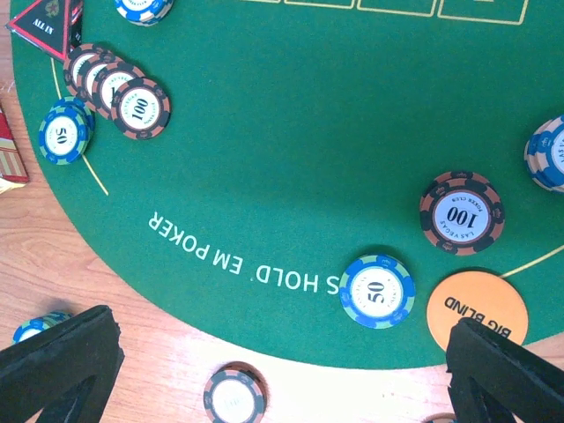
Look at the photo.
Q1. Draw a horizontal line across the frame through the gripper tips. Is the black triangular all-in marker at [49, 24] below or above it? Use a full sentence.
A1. The black triangular all-in marker at [49, 24] appears above the gripper tips in the frame.

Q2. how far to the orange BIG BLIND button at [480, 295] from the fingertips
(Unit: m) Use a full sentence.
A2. The orange BIG BLIND button at [480, 295] is located 0.135 metres from the end effector's fingertips.

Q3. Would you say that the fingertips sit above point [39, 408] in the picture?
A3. Yes.

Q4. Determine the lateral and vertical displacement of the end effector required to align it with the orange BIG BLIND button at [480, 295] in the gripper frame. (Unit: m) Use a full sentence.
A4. The alignment correction needed for the orange BIG BLIND button at [480, 295] in the gripper frame is 0.102 metres to the right and 0.047 metres down.

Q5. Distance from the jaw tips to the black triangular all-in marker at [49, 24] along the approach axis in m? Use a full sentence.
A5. Looking down the gripper's axis, the fingertips are behind the black triangular all-in marker at [49, 24] by 0.200 metres.

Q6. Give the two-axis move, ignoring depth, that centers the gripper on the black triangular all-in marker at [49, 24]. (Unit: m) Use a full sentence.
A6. The lateral and vertical move bringing the gripper in line with the black triangular all-in marker at [49, 24] is 0.169 metres to the left and 0.086 metres up.

